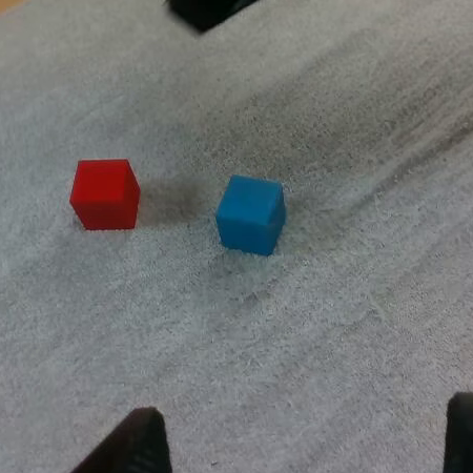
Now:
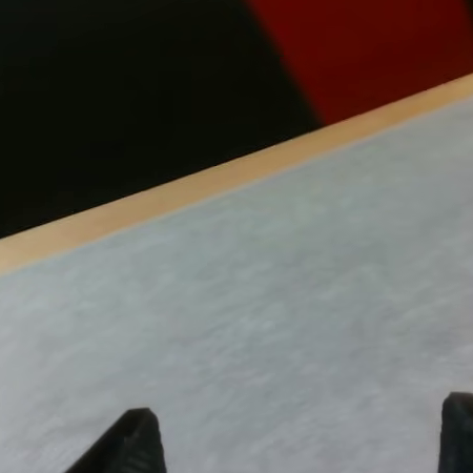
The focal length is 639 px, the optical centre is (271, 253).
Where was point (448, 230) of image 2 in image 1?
[121, 45]
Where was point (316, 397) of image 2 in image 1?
[19, 191]
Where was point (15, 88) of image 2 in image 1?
out of view
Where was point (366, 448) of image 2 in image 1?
[62, 214]
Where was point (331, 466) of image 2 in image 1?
[35, 233]
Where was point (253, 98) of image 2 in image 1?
out of view
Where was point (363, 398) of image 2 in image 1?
[58, 183]
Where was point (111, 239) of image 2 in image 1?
out of view
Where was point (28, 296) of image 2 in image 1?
out of view
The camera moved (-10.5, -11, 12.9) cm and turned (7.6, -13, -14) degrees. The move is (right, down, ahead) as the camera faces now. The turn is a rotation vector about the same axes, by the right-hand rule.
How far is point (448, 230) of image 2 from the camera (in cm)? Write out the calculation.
In image 1: (121, 45)
Lens distortion: small
With the camera's turn undone = (121, 45) rotated by (-7.6, 13, 14) degrees = (312, 127)
Parallax in x = 312 - 448 = -136 px
Pixels from centre = 312 - 271 = 41 px
Depth = (focal length * move right - pixels from centre * move ahead) / parallax = (639 * (-10.5) - 41 * 12.9) / (-136) = (-6709.5 - 528.9) / (-136) = -7238.4 / (-136) = 53.2 cm
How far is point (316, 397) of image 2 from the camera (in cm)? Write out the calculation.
In image 1: (19, 191)
Lens distortion: small
With the camera's turn undone = (19, 191) rotated by (-7.6, 13, 14) degrees = (186, 238)
Parallax in y = 238 - 397 = -159 px
Pixels from centre = 238 - 253 = -15 px
Depth = (focal length * move down - pixels from centre * move ahead) / parallax = (639 * (-11) - (-15) * 12.9) / (-159) = (-7029 - (-193.5)) / (-159) = -6835.5 / (-159) = 43.0 cm
